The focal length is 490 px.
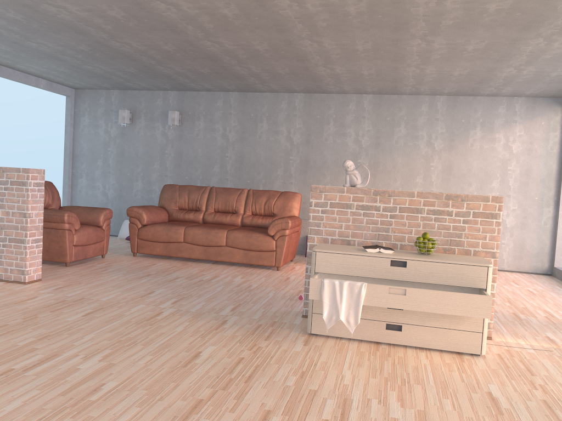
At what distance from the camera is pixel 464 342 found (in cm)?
318

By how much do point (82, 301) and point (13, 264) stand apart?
987 millimetres

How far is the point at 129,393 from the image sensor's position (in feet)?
7.68

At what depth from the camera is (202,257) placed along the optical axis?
6088mm

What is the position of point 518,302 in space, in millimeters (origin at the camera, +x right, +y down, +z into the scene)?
(2390, 931, 4900)

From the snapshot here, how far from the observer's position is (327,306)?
314cm

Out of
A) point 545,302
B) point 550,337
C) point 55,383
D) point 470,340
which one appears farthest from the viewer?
point 545,302

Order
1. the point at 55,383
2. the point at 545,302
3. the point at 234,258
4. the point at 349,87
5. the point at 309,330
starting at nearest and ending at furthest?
the point at 55,383
the point at 309,330
the point at 545,302
the point at 234,258
the point at 349,87

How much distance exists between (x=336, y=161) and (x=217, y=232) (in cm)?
236

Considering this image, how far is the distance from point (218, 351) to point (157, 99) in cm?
594

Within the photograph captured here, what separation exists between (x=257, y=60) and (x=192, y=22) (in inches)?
52.5

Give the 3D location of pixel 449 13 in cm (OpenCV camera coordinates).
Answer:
(133, -155, 384)

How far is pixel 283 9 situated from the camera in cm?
395

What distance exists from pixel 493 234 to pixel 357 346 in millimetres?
1305

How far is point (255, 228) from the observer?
6.37m

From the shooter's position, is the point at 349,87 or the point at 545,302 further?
the point at 349,87

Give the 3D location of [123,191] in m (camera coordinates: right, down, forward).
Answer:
(-2.67, -0.33, 8.22)

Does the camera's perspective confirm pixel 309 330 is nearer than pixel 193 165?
Yes

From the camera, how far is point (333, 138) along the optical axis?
24.3ft

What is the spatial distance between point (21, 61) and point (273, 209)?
3864 millimetres

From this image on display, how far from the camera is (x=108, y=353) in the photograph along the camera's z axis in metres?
2.85

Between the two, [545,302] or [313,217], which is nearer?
[313,217]

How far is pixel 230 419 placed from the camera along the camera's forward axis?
2144mm
